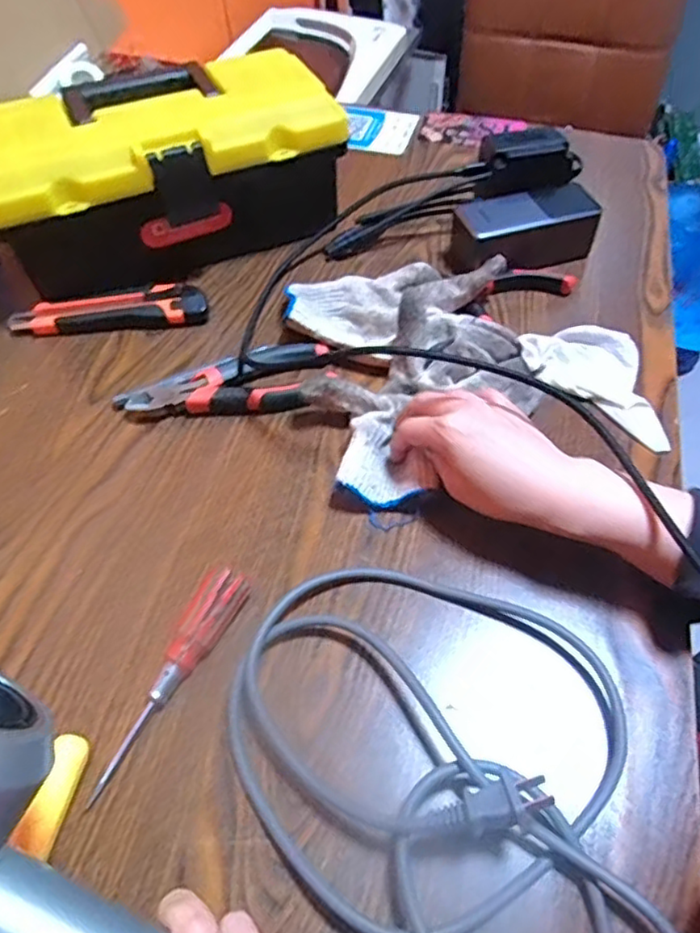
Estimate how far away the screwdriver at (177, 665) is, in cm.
36.8
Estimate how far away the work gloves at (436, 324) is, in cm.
50.0
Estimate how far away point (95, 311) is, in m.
0.530
